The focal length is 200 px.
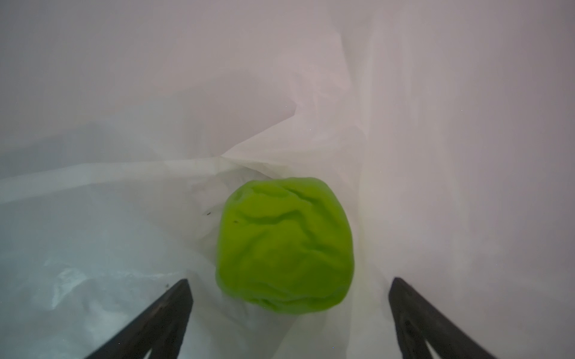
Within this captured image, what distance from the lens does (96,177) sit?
130mm

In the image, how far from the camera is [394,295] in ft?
0.30

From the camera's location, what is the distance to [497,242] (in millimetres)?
221

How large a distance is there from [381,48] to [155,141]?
27.9cm

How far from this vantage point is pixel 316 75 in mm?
212

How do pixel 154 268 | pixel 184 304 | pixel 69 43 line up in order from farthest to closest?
pixel 69 43 → pixel 154 268 → pixel 184 304

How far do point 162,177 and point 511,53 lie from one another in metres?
0.38

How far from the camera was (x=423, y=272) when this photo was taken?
0.602 ft

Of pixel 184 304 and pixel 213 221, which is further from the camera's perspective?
pixel 213 221

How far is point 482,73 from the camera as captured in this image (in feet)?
0.84

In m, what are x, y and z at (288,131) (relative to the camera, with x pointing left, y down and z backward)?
(0.000, -0.037, -0.184)

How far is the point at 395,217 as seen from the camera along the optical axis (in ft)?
0.63

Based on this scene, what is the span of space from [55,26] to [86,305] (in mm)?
183

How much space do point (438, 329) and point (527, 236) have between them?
11.52 inches

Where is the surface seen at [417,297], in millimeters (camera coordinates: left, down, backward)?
(-50, 45, -79)

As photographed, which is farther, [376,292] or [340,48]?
[340,48]

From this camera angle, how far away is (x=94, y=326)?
0.11 m

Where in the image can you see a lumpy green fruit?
[284,246]
